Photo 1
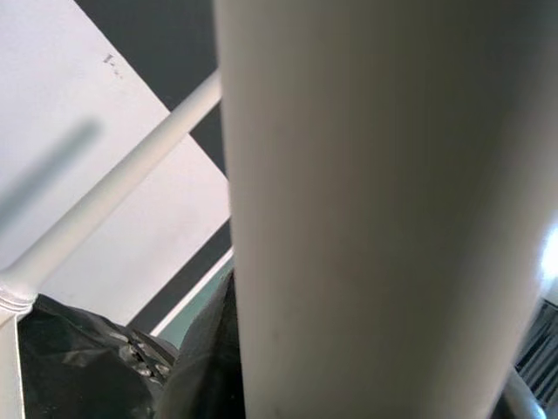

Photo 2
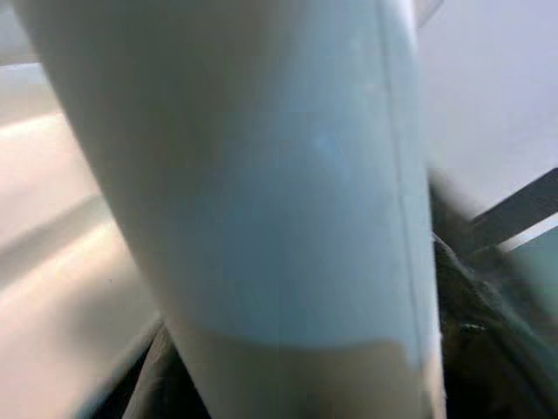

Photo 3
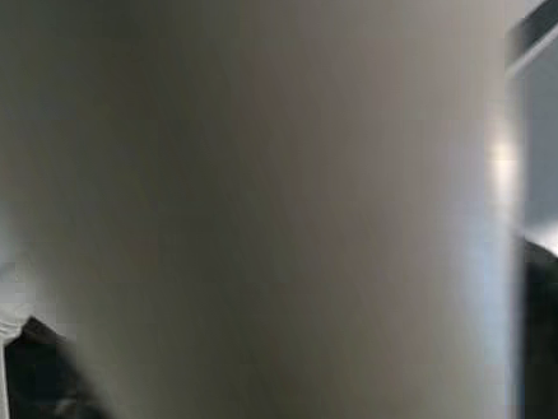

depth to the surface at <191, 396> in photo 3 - 8.3 centimetres
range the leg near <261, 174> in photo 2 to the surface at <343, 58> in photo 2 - 2.3 centimetres
